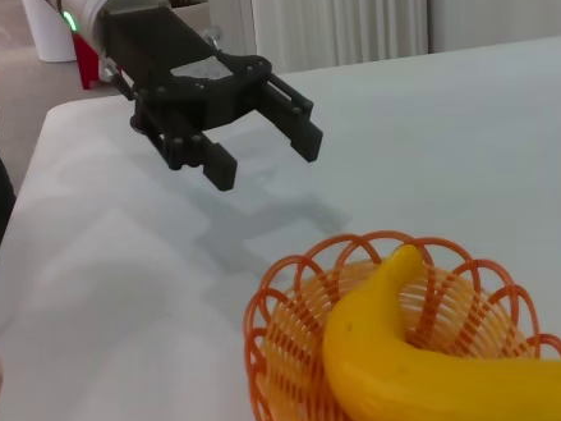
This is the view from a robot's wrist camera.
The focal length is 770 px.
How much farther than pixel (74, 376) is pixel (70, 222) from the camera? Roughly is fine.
~16 centimeters
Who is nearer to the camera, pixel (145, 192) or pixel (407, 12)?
pixel (145, 192)
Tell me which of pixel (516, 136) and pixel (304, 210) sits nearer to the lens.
pixel (304, 210)
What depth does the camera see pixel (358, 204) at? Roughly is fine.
~53 centimeters
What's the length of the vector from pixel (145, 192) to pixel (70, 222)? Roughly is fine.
~6 centimeters
